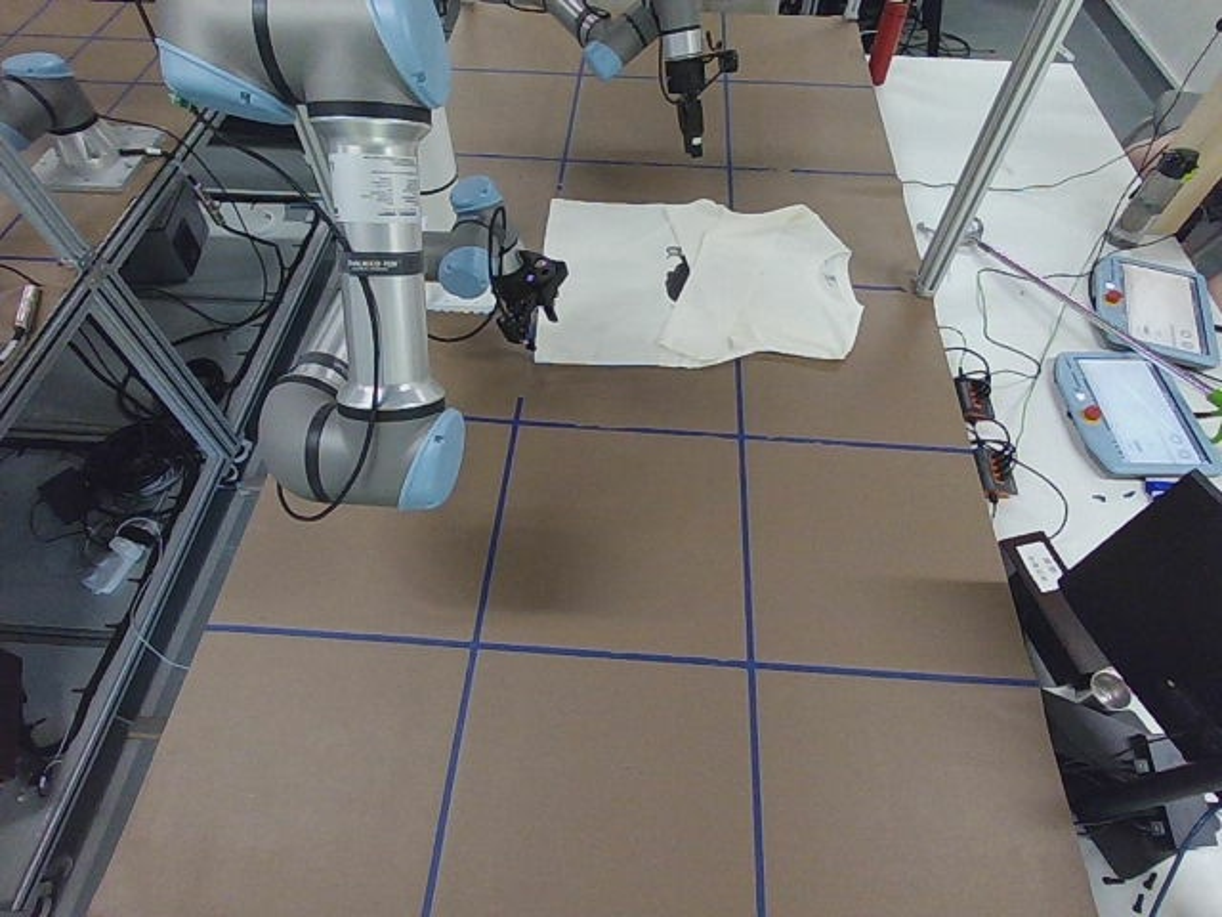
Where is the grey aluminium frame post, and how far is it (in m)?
(1047, 39), 1.027 m
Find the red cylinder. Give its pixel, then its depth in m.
(892, 29), 1.990 m
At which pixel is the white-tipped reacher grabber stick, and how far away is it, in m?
(976, 232), 1.696 m
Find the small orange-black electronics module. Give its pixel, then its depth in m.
(974, 396), 1.382 m
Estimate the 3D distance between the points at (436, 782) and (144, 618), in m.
1.293
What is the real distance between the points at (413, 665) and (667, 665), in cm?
36.2
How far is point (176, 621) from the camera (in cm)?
190.9
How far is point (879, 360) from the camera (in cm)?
134.7
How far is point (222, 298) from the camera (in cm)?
245.4
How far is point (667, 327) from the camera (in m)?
1.386
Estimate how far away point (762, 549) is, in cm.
111.6
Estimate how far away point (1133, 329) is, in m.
1.487
